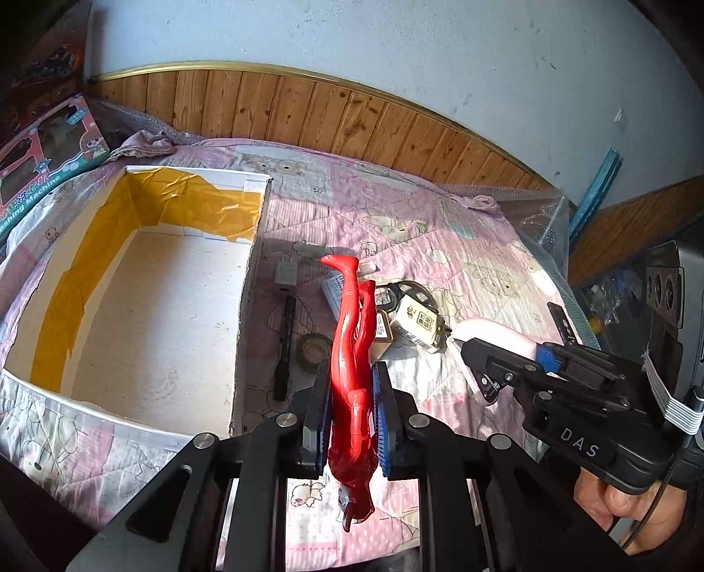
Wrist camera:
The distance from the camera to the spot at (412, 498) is 234 mm.
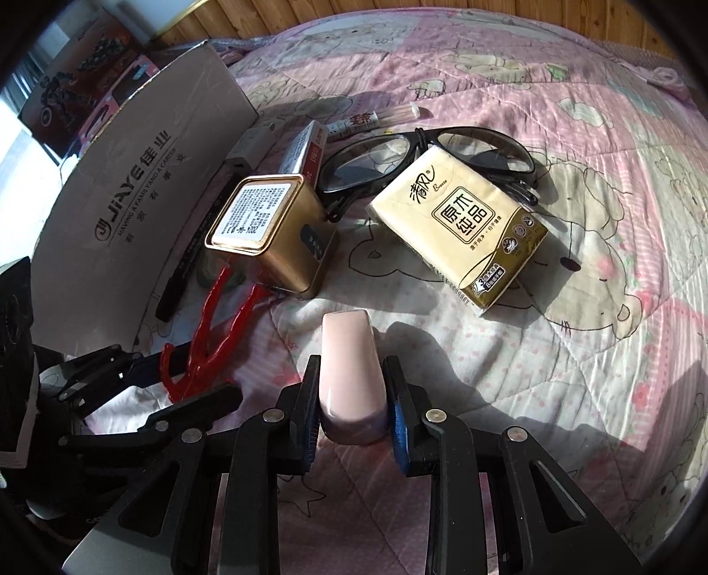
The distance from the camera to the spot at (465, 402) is 109 mm.
